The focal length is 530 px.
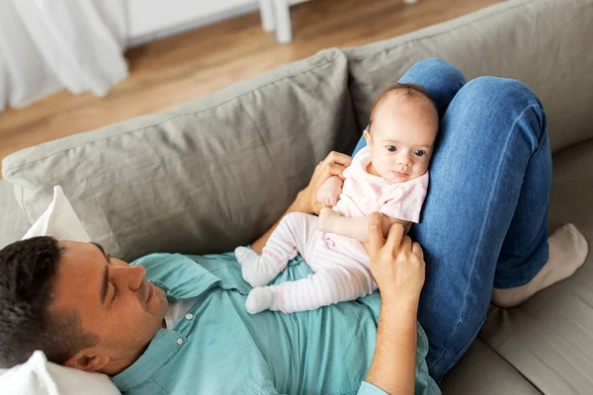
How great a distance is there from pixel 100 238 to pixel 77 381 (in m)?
0.45

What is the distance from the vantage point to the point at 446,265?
1045mm

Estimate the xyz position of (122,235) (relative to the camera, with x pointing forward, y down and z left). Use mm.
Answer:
(1252, 90, 412)

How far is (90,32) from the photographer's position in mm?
2668

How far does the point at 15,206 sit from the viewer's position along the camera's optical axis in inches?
52.3

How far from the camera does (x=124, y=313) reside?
93 cm

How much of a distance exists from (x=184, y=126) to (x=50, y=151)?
301mm

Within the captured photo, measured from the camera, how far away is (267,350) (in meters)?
1.04

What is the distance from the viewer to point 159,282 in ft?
3.72

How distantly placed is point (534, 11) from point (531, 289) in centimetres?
74

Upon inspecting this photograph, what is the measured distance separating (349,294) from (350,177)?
0.26 metres

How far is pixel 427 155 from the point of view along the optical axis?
3.51 feet

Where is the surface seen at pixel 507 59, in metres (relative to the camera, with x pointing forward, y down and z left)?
(1.42, -0.37, -0.56)

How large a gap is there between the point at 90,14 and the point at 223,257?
1.86 meters

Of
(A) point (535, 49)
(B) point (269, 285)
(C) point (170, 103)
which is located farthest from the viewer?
(C) point (170, 103)

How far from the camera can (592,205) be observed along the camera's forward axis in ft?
4.75

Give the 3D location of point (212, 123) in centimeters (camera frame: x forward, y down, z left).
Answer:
(128, -18, 20)

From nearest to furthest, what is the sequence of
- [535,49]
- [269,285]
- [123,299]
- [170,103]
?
[123,299], [269,285], [535,49], [170,103]

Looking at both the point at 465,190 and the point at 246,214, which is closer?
the point at 465,190

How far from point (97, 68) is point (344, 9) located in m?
1.41

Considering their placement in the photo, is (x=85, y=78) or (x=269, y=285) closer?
(x=269, y=285)

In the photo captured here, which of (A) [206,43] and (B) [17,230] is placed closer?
(B) [17,230]

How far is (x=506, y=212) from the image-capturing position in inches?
40.7
